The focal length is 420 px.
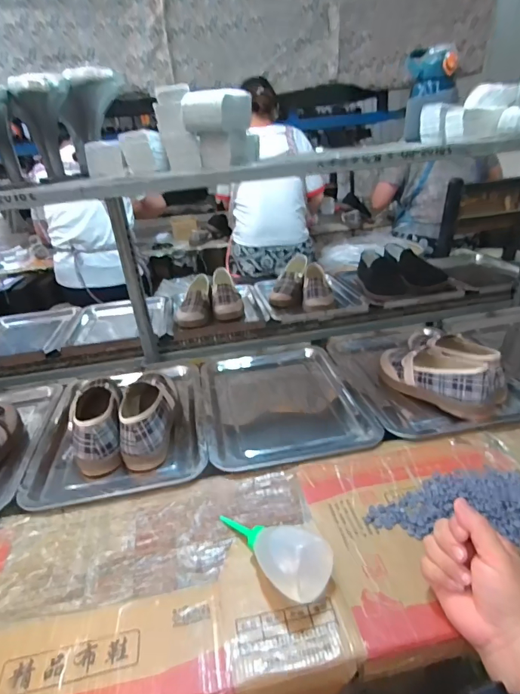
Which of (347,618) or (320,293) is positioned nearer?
(347,618)

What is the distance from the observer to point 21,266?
2282 mm

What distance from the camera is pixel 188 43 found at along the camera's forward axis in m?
2.061

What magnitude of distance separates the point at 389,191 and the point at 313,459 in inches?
76.88

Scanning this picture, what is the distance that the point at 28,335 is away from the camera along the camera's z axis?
1209mm

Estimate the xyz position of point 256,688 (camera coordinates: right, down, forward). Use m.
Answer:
(-0.003, 0.300, 0.355)

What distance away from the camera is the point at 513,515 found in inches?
18.87

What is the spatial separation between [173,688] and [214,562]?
120 mm

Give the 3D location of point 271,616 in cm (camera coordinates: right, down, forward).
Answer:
(1.1, 26.7, 40.3)

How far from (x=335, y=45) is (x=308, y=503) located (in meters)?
2.501

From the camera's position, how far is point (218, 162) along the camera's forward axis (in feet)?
2.487

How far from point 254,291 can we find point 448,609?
1080 mm

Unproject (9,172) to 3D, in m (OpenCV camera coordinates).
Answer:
(-0.558, -0.389, 0.939)

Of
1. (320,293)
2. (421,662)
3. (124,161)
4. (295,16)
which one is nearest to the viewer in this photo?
(421,662)

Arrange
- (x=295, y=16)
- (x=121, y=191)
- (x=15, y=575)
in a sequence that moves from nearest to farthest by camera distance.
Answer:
1. (x=15, y=575)
2. (x=121, y=191)
3. (x=295, y=16)

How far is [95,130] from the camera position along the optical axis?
2.993 ft

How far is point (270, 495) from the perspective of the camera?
1.796 ft

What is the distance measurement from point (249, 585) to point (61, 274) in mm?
1696

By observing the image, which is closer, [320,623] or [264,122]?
[320,623]

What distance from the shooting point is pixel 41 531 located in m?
0.523

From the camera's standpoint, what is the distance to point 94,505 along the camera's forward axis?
0.559 meters

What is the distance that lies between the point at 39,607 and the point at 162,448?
244 millimetres

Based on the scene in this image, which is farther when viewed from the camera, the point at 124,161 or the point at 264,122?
the point at 264,122
